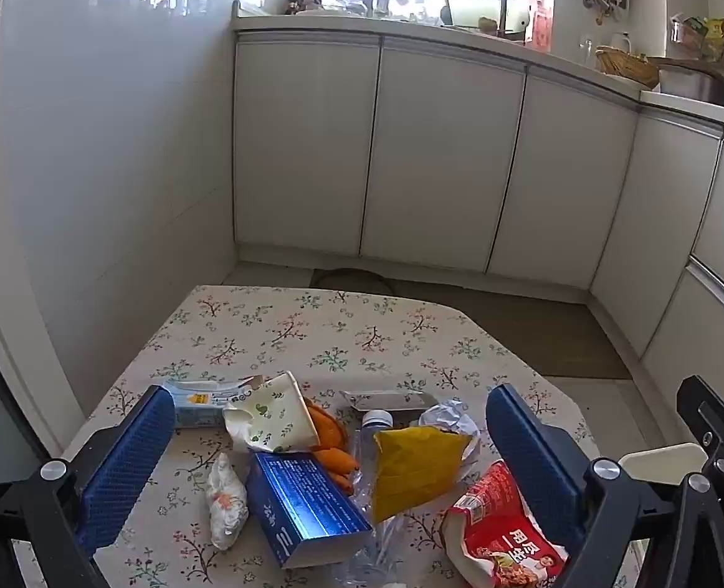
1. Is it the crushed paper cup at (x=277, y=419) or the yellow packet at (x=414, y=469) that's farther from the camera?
crushed paper cup
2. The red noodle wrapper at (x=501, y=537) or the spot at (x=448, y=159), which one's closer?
red noodle wrapper at (x=501, y=537)
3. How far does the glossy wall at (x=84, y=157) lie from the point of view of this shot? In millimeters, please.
435
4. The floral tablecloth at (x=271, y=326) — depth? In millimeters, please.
534
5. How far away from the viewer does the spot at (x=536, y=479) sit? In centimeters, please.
7.9
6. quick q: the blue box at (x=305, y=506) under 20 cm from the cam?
No.
